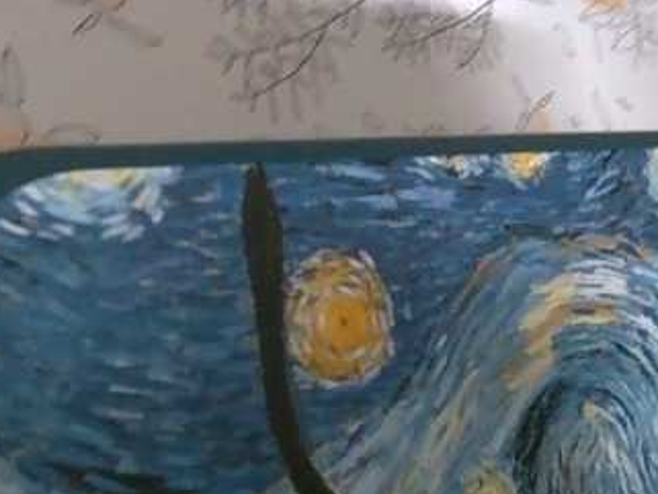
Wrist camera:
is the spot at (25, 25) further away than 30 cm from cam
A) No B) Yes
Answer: A
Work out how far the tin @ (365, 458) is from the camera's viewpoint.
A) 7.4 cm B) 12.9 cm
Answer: A
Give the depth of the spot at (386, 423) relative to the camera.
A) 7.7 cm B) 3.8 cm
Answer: A
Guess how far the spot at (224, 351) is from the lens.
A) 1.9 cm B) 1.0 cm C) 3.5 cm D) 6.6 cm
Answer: D
